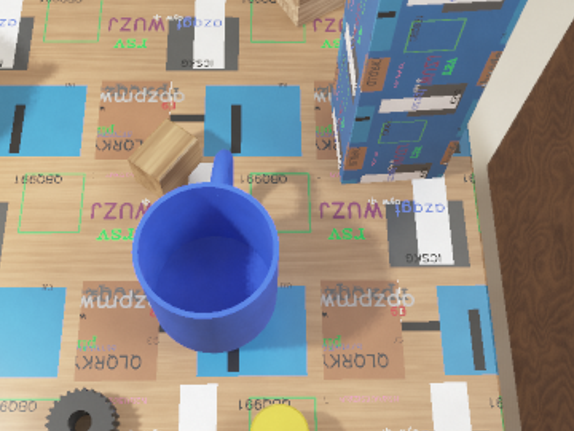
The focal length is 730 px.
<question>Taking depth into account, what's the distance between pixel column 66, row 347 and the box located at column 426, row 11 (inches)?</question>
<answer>Pixel column 66, row 347 and the box located at column 426, row 11 are 11.3 in apart.</answer>
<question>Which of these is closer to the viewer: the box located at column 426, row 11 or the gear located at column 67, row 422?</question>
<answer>Between the box located at column 426, row 11 and the gear located at column 67, row 422, the lens is nearest to the box.</answer>
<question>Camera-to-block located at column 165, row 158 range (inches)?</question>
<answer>Looking through the camera, the block located at column 165, row 158 is about 18.5 in away.</answer>
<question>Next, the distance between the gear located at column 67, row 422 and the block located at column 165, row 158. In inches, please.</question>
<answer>In the real scene, the gear located at column 67, row 422 and the block located at column 165, row 158 are separated by 6.8 in, point to point.</answer>
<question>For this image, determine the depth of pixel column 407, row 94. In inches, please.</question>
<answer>The depth of pixel column 407, row 94 is 16.0 in.</answer>
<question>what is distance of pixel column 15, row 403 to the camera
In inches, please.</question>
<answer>From the viewpoint of this photo, pixel column 15, row 403 is 17.1 in away.</answer>
